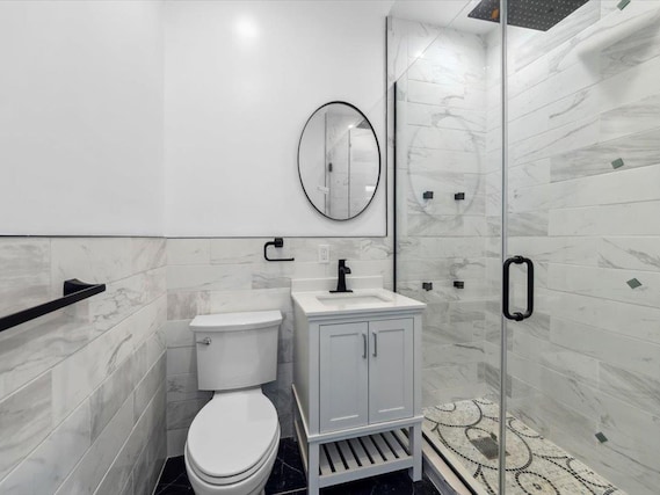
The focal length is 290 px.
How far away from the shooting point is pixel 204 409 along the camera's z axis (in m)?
1.26

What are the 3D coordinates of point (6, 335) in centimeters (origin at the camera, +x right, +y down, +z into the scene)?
(-66, 18, 55)

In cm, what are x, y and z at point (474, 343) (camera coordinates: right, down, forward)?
(86, 58, 178)

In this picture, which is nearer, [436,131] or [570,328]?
[570,328]

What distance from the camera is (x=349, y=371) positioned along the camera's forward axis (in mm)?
1333

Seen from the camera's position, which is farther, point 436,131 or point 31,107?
point 436,131

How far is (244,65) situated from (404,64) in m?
1.03

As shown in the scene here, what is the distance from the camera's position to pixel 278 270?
171 centimetres

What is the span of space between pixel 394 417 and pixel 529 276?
89cm

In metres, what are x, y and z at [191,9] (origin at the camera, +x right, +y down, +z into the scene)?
(-0.78, -1.33, 1.57)

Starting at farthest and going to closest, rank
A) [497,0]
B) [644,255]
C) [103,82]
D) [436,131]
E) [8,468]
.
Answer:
[436,131], [497,0], [644,255], [103,82], [8,468]

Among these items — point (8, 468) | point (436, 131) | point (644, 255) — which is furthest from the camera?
point (436, 131)

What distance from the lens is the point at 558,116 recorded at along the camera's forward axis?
153 cm

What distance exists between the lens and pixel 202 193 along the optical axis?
1597mm

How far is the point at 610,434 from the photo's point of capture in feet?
4.43

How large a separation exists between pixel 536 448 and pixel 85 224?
2.25 metres

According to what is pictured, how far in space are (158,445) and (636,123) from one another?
2.62m

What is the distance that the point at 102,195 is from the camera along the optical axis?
36.8 inches

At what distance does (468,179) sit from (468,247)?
41cm

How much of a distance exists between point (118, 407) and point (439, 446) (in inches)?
58.5

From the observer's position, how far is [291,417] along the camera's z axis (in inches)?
67.5

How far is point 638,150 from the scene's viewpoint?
4.09 ft

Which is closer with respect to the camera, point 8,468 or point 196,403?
point 8,468
